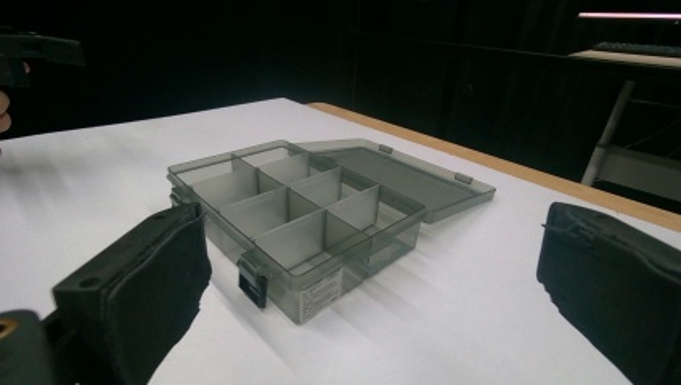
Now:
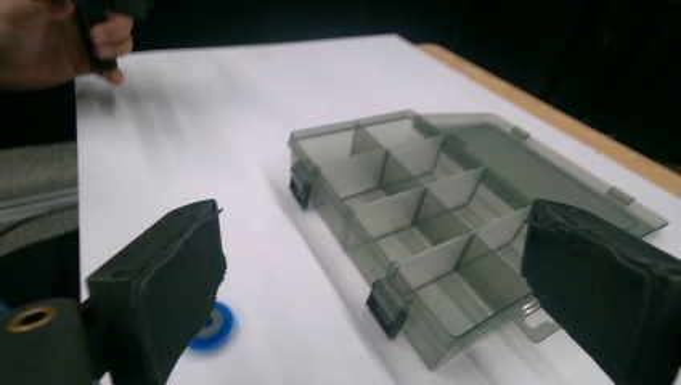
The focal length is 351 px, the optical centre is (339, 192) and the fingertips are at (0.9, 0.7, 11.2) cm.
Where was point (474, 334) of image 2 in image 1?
[316, 273]
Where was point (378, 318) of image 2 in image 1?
[250, 294]
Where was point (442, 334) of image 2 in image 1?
[288, 277]
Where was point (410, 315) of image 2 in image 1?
[270, 278]
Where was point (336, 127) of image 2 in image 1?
[213, 160]
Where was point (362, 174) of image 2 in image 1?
[238, 190]
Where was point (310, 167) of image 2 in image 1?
[184, 188]
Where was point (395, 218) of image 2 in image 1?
[267, 218]
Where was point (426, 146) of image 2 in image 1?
[295, 162]
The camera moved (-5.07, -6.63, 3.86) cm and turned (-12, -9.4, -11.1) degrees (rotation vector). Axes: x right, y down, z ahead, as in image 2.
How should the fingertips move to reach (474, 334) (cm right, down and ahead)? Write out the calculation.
Same point in image 1: (316, 273)
Lens distortion: small
Corrected for the turn = (316, 273) rotated by (12, 9.4, 11.1) degrees = (366, 198)
Shift in y = 198 - 334 = -136 px
Pixels from centre = 198 - 192 = 6 px
Depth = (focal length * move down - pixels from centre * move ahead) / shift = (351 * (-6.63) - 6 * 3.86) / (-136) = (-2327.13 - 23.16) / (-136) = -2350.29 / (-136) = 17.3 cm
Right of the camera = (x - centre x) * depth / focal length = (474 - 339) * 17.3 / 351 = 6.7 cm
Down from the camera = (y - centre y) * depth / focal length = (334 - 192) * 17.3 / 351 = 7.0 cm
Offset = (right, down, depth) - fingertips = (6.7, 7.0, 17.3) - (0.9, 0.7, 11.2) = (5.8, 6.3, 6.1) cm
Is that point where the fingertips would close? no
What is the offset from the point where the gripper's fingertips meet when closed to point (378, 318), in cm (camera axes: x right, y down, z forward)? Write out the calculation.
Same point in image 1: (250, 294)
Lens distortion: small
Corrected for the turn = (250, 294) rotated by (12, 9.4, 11.1) degrees = (301, 204)
Shift in y = 204 - 318 = -114 px
Pixels from centre = 204 - 192 = 12 px
Depth = (focal length * move down - pixels from centre * move ahead) / shift = (351 * (-6.63) - 12 * 3.86) / (-114) = (-2327.13 - 46.32) / (-114) = -2373.45 / (-114) = 20.8 cm
Right of the camera = (x - centre x) * depth / focal length = (378 - 339) * 20.8 / 351 = 2.3 cm
Down from the camera = (y - centre y) * depth / focal length = (318 - 192) * 20.8 / 351 = 7.5 cm
Offset = (right, down, depth) - fingertips = (2.3, 7.5, 20.8) - (0.9, 0.7, 11.2) = (1.4, 6.8, 9.6) cm
Is that point where the fingertips would close? no
